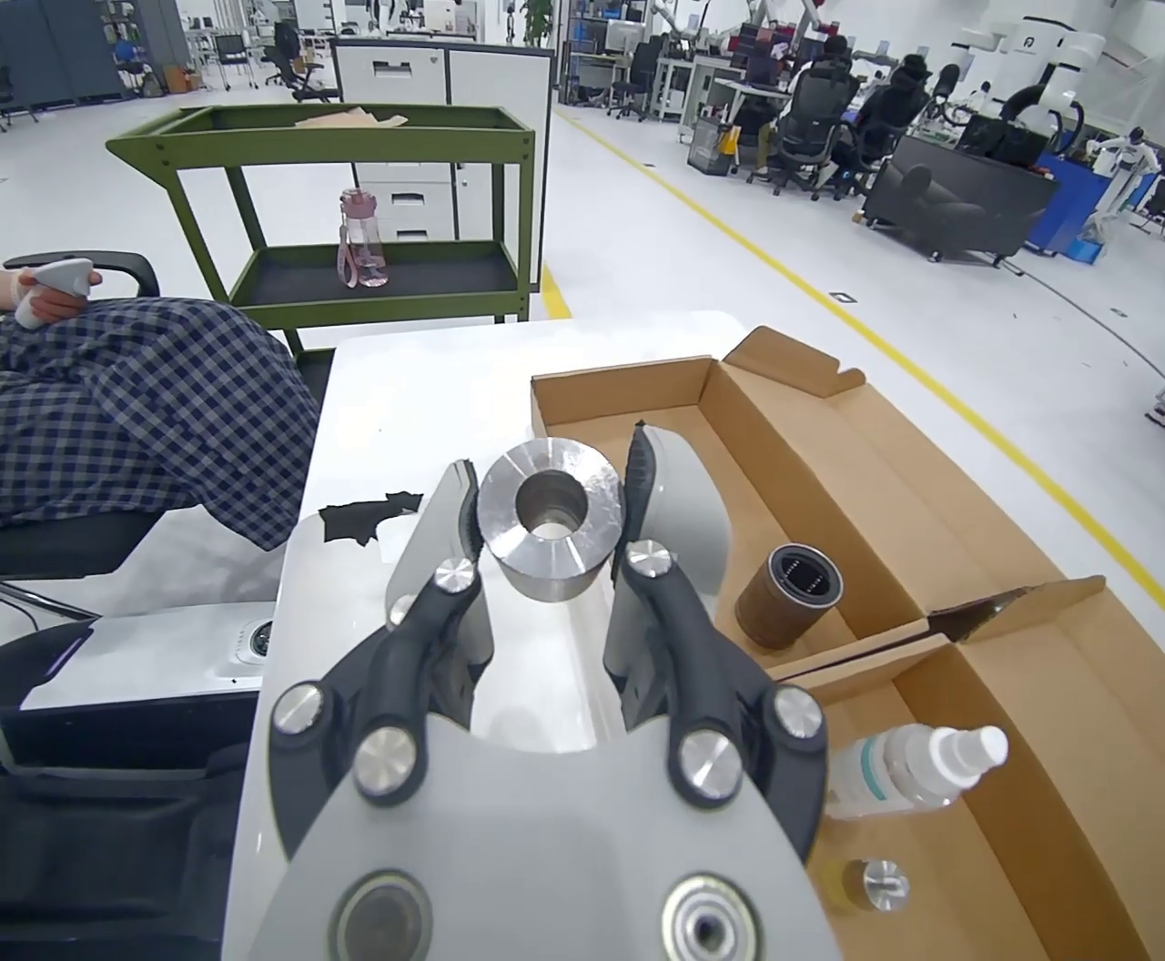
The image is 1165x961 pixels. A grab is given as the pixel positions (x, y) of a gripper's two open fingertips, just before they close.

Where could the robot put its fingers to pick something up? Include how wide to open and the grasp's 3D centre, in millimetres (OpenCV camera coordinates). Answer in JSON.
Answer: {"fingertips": [[747, 560], [832, 631]], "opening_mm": 75, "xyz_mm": [163, 99, 319]}

